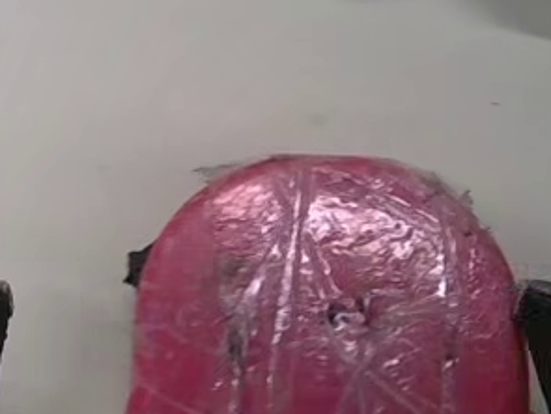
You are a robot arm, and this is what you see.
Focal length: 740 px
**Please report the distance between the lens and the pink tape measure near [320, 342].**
9.9 centimetres.

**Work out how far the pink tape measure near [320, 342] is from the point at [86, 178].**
5.4 centimetres.

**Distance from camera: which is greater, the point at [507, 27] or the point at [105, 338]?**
The point at [507, 27].

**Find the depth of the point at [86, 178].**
12.9 centimetres.

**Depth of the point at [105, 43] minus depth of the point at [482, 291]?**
3.8 centimetres.

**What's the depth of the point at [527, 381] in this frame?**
10.1 centimetres.

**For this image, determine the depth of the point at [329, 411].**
9.6 centimetres.

